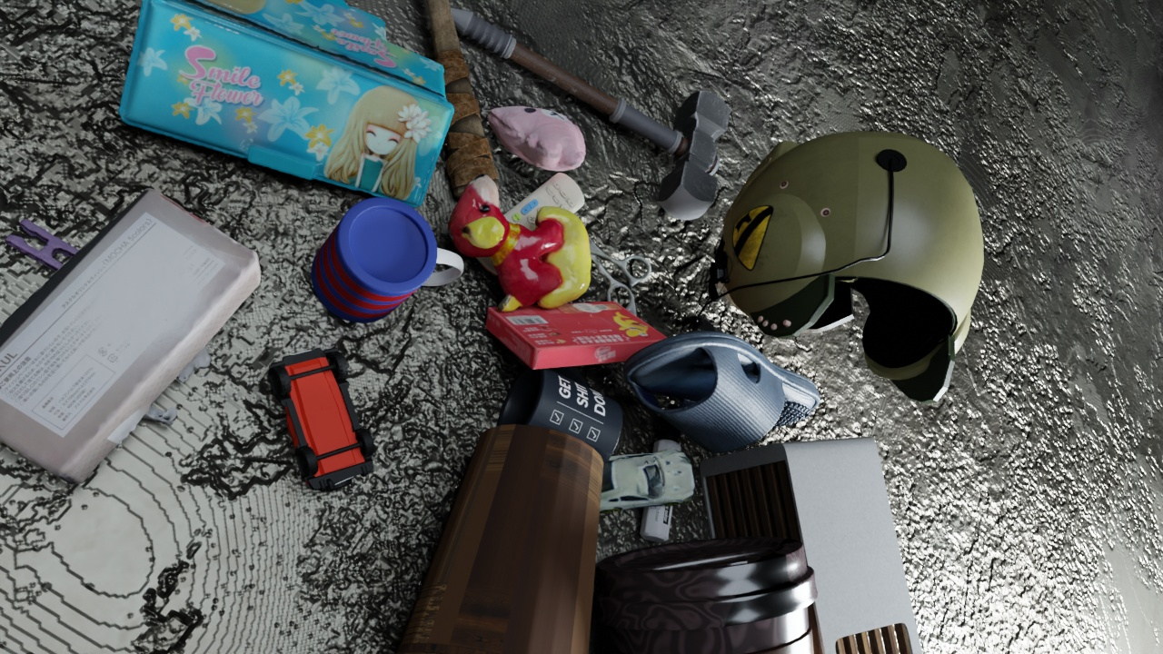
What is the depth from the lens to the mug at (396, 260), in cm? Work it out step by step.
Opposite edges: (330, 313), (426, 221)
Physical size parallel to the image plane ≈ 10.2 cm
Size in pixels = √((426 - 330)² + (313 - 221)²) = 133 px
Focal length ≈ 830 px
Depth = focal length · physical size / size in pixels = 830 · 10.2 / 133 = 63.7 cm
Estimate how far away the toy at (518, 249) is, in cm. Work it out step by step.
Opposite edges: (452, 240), (589, 240)
Physical size parallel to the image plane ≈ 11.6 cm
Size in pixels = 589 - 452 = 137 px
Depth = focal length · physical size / size in pixels = 830 · 11.6 / 137 = 70.3 cm
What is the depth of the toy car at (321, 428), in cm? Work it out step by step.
Opposite edges: (297, 354), (342, 485)
Physical size parallel to the image plane ≈ 9.9 cm
Size in pixels = √((342 - 297)² + (485 - 354)²) = 139 px
Depth = focal length · physical size / size in pixels = 830 · 9.9 / 139 = 59.1 cm
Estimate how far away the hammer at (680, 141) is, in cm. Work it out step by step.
Opposite edges: (456, 9), (698, 218)
Physical size parallel to the image plane ≈ 31.8 cm
Size in pixels = √((698 - 456)² + (218 - 9)²) = 320 px
Depth = focal length · physical size / size in pixels = 830 · 31.8 / 320 = 82.5 cm
